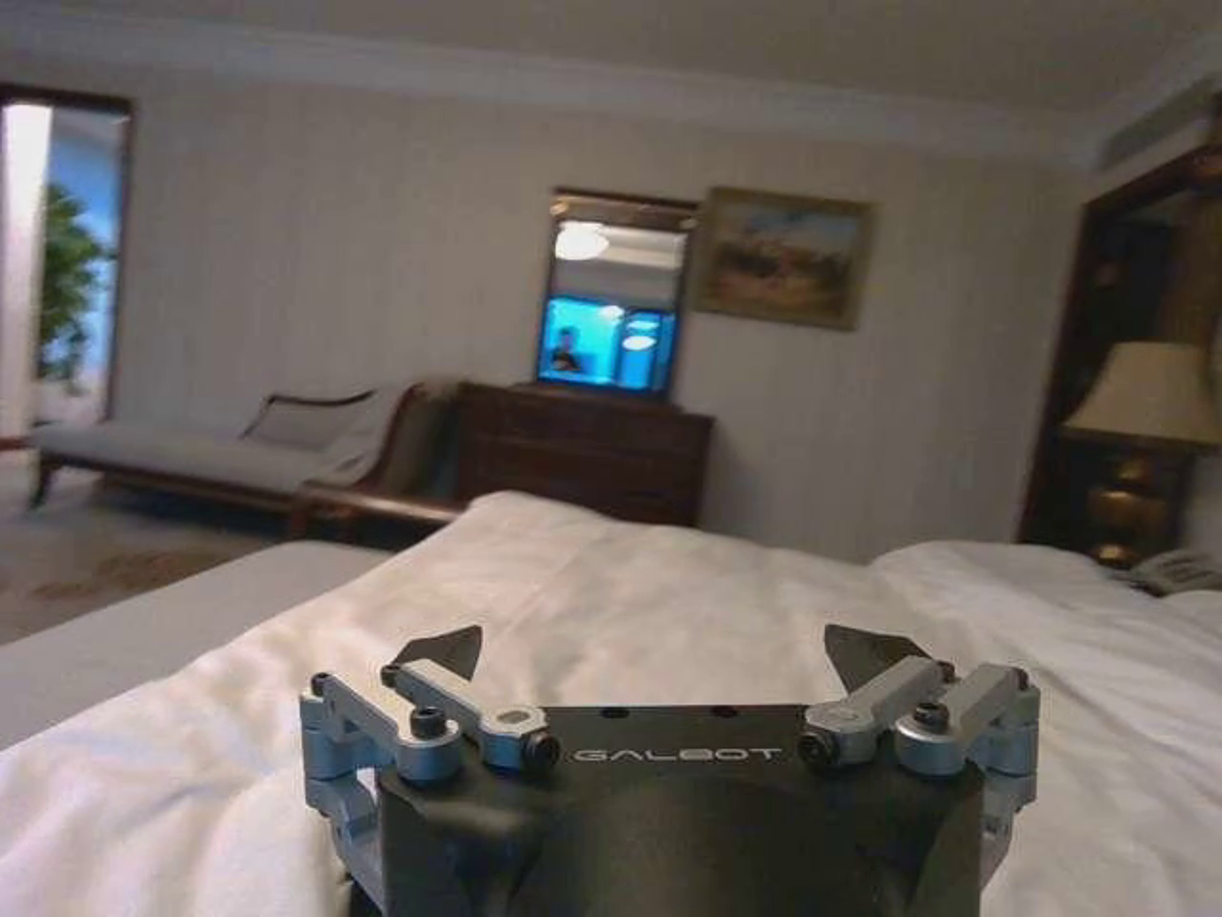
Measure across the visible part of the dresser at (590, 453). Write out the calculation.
True size ≈ 110.0 cm
Opposite edges: (456, 437), (704, 467)
Size in the image = √((704 - 456)² + (467 - 437)²) = 250 px
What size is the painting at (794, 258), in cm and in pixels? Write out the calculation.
True size ≈ 79.2 cm
Opposite edges: (697, 246), (863, 267)
Size in the image = √((863 - 697)² + (267 - 246)²) = 167 px
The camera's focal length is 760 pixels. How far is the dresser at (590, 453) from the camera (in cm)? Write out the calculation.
Depth = focal length × true size / size in the image = 760 × 110.0 / 250 = 334.4 cm
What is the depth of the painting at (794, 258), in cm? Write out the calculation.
Depth = focal length × true size / size in the image = 760 × 79.2 / 167 = 360.4 cm
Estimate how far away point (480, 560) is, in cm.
126.5
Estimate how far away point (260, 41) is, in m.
3.715
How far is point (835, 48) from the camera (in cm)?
307.0
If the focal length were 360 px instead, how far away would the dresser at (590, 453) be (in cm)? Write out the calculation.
Depth = focal length × true size / size in the image = 360 × 110.0 / 250 = 158.4 cm
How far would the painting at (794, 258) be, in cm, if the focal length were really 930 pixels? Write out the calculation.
Depth = focal length × true size / size in the image = 930 × 79.2 / 167 = 441.1 cm
